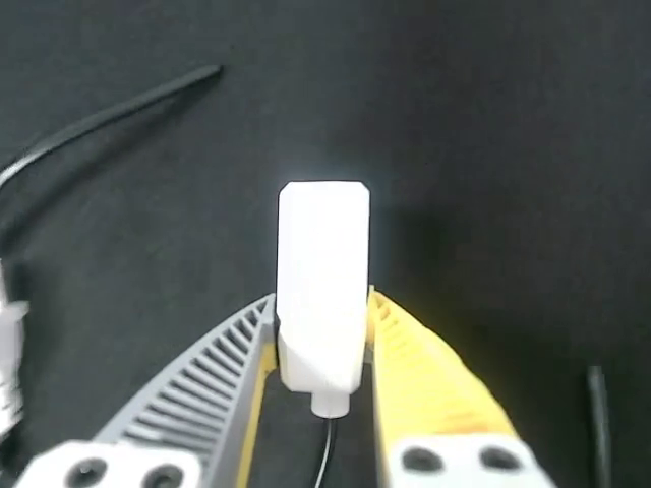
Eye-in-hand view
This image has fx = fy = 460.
Q: So how far away from us is the point at (x=243, y=405) in this picture?
A: 9.3 centimetres.
Q: i need the depth for the point at (x=327, y=165)
A: The point at (x=327, y=165) sits about 14.9 centimetres away.
Q: Please verify whether the lens is less than 30 centimetres from the point at (x=421, y=339). Return a boolean.
A: true
Q: Work out how far the point at (x=355, y=196) is from the camera's viewpoint.
A: About 11.2 centimetres.
Q: Along the viewing direction, how far away is the point at (x=117, y=398)?
A: The camera is 14.7 centimetres from the point at (x=117, y=398).
Q: The point at (x=39, y=391) is how far from the point at (x=327, y=165)?
A: Best guess: 11.7 centimetres.
